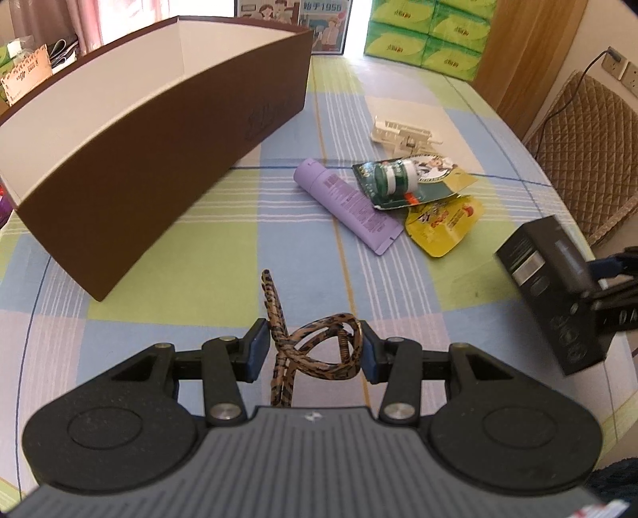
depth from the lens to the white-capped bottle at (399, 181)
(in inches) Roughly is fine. Around 10 in
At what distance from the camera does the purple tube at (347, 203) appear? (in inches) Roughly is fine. Around 10 in
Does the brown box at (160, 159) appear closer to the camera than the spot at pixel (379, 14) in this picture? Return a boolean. True
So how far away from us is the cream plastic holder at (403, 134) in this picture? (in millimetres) Around 309 mm
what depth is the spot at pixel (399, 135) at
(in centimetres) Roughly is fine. Around 31 cm
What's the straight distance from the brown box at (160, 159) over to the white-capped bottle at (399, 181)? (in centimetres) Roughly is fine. Around 20 cm
